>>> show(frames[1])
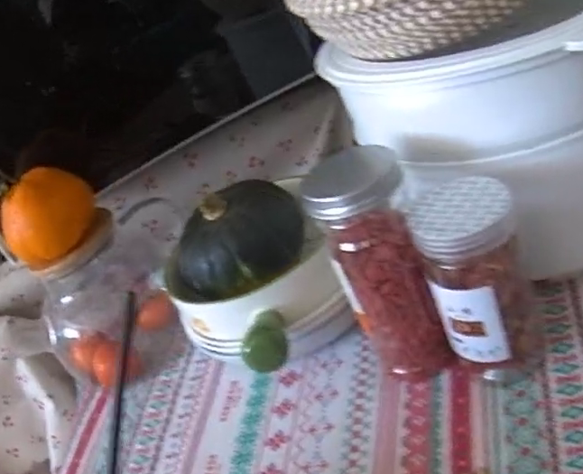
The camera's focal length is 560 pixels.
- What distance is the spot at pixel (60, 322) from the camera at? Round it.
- 54 cm
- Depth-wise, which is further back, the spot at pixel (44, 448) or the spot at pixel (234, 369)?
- the spot at pixel (44, 448)
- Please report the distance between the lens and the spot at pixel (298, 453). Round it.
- 41 cm
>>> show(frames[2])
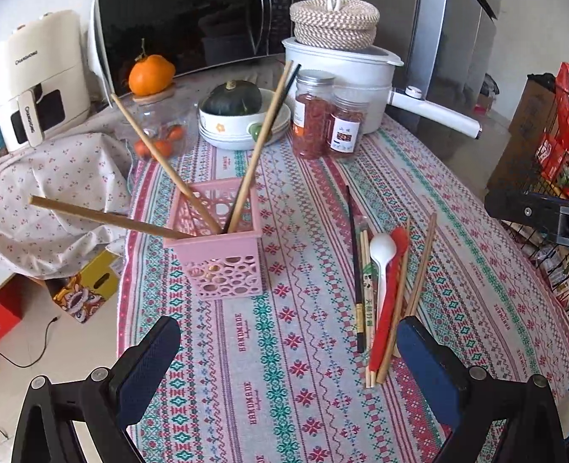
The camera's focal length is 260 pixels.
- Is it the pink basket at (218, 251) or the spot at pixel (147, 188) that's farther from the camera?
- the spot at pixel (147, 188)
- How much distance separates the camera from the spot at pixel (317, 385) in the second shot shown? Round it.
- 20 cm
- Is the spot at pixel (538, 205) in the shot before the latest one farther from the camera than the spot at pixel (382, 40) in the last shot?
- no
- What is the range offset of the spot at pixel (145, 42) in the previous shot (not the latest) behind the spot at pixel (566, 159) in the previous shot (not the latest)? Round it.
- 20 cm
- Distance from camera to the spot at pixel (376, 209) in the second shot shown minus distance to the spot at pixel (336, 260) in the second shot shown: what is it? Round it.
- 6 cm
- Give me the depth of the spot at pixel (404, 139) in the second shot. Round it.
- 51 cm
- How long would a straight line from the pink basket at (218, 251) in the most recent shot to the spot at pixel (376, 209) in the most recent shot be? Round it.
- 25 cm
